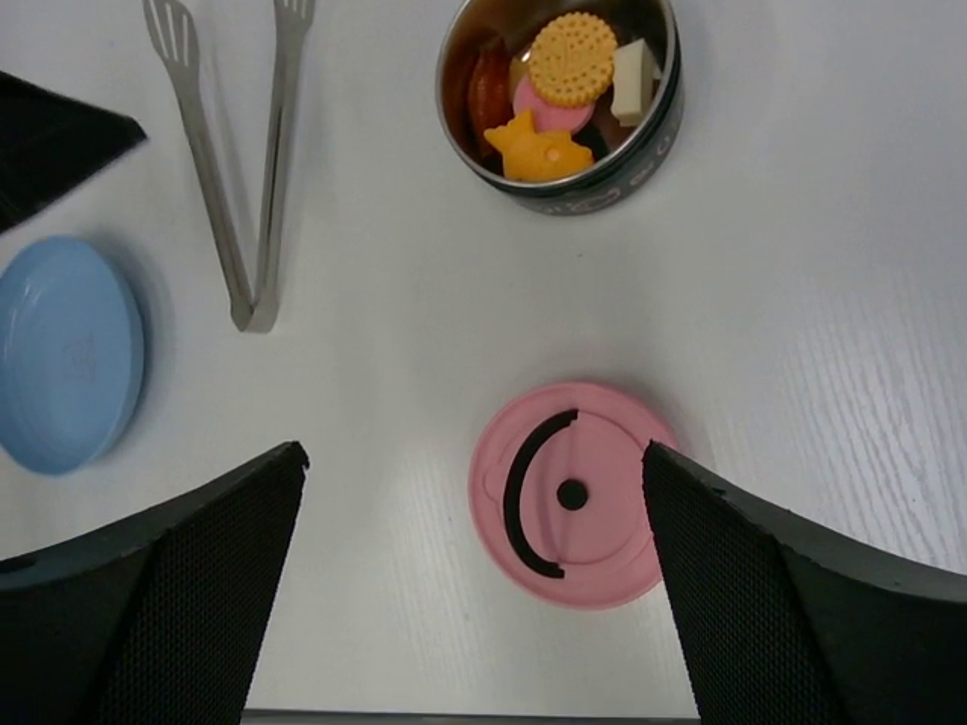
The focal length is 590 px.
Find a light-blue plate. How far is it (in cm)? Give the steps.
Pixel: (71, 336)
Opposite edges: (72, 237), (72, 470)
Size in the image = 470 − 237 = 233 px
Physical size ≈ 19.2 cm
Depth = focal length × physical size / size in the image = 590 × 19.2 / 233 = 48.6 cm
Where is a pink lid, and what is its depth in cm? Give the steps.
Pixel: (559, 514)
Opposite edges: (557, 603), (580, 382)
Size in the image = √((580 − 557)² + (603 − 382)²) = 222 px
Physical size ≈ 12.1 cm
Depth = focal length × physical size / size in the image = 590 × 12.1 / 222 = 32.2 cm
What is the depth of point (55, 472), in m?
0.479
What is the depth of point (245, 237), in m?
0.435
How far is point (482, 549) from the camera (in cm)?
35.5
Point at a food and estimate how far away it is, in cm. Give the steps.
Pixel: (535, 157)
Opposite edges: (504, 165), (569, 133)
Size in the image = √((569 − 504)² + (165 − 133)²) = 72 px
Physical size ≈ 3.8 cm
Depth = focal length × physical size / size in the image = 590 × 3.8 / 72 = 31.1 cm
